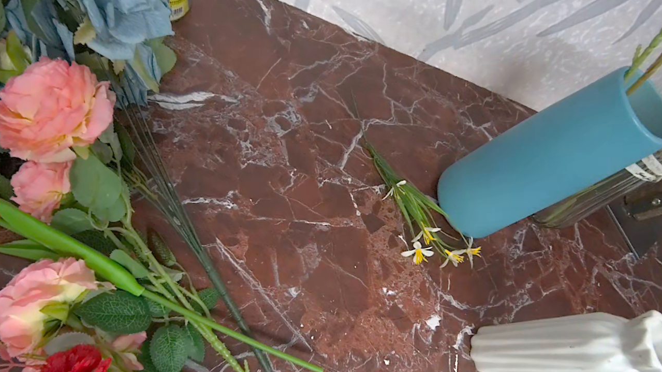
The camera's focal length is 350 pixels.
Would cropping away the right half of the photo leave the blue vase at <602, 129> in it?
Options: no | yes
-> no
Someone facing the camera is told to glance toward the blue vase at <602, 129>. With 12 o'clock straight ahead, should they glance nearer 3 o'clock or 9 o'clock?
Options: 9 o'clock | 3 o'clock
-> 9 o'clock
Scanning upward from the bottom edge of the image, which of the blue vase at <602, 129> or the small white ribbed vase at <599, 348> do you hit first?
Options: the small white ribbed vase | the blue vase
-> the small white ribbed vase
